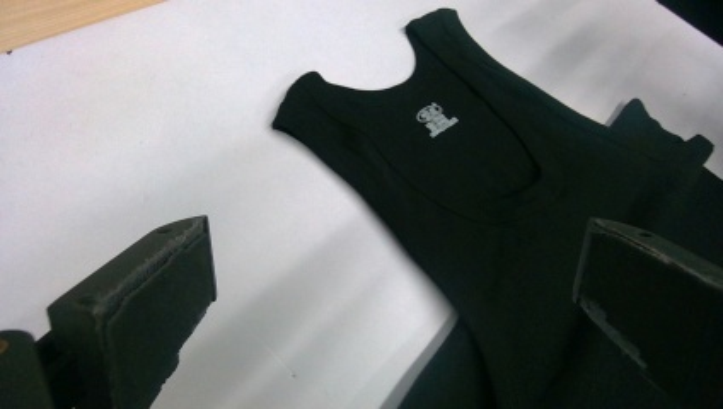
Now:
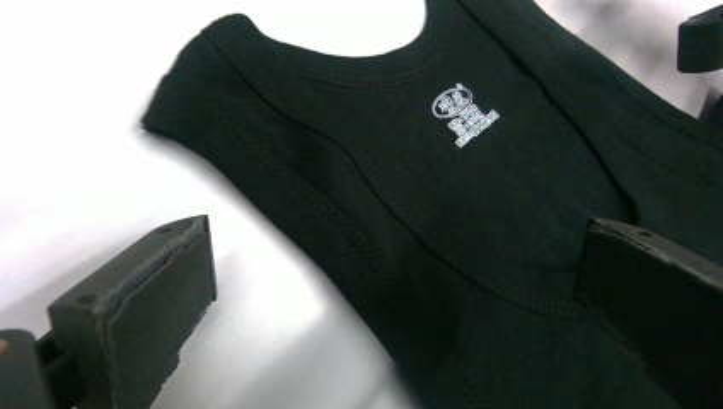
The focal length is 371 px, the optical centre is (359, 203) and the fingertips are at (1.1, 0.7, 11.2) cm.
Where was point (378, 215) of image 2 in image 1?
[386, 168]
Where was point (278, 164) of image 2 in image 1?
[336, 143]
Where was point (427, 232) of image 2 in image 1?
[413, 179]
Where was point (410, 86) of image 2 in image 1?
[404, 105]
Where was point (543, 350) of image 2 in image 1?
[474, 237]
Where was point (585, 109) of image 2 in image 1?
[515, 116]
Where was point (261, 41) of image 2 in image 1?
[325, 85]
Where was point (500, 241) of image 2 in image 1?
[455, 186]
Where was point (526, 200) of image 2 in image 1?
[472, 165]
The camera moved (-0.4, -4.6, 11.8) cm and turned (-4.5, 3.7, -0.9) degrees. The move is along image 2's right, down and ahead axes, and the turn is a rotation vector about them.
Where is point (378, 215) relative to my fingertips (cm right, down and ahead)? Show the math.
In image 1: (386, 168)
Lens distortion: small
Without the rotation = (386, 168) rotated by (4.5, -3.7, 0.9) degrees = (363, 139)
Disparity in y = 139 - 215 = -76 px
Pixels from centre = 139 - 203 = -64 px
Depth = (focal length × move down - pixels from centre × move ahead) / disparity = (371 × (-4.6) - (-64) × 11.8) / (-76) = (-1706.6 - (-755.2)) / (-76) = -951.4 / (-76) = 12.5 cm
Right of the camera = (x - centre x) × depth / focal length = (378 - 359) × 12.5 / 371 = 0.6 cm
Down from the camera = (y - centre y) × depth / focal length = (215 - 203) × 12.5 / 371 = 0.4 cm
Offset = (right, down, depth) - fingertips = (0.6, 0.4, 12.5) - (1.1, 0.7, 11.2) = (-0.5, -0.3, 1.3) cm
Between the fingers? maybe
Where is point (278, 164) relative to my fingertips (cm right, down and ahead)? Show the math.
In image 1: (336, 143)
Lens distortion: small
Without the rotation = (336, 143) rotated by (4.5, -3.7, 0.9) degrees = (312, 112)
Disparity in y = 112 - 164 = -52 px
Pixels from centre = 112 - 203 = -91 px
Depth = (focal length × move down - pixels from centre × move ahead) / disparity = (371 × (-4.6) - (-91) × 11.8) / (-52) = (-1706.6 - (-1073.8)) / (-52) = -632.8 / (-52) = 12.2 cm
Right of the camera = (x - centre x) × depth / focal length = (278 - 359) × 12.2 / 371 = -2.7 cm
Down from the camera = (y - centre y) × depth / focal length = (164 - 203) × 12.2 / 371 = -1.3 cm
Offset = (right, down, depth) - fingertips = (-2.7, -1.3, 12.2) - (1.1, 0.7, 11.2) = (-3.8, -2.0, 1.0) cm
Between the fingers? no
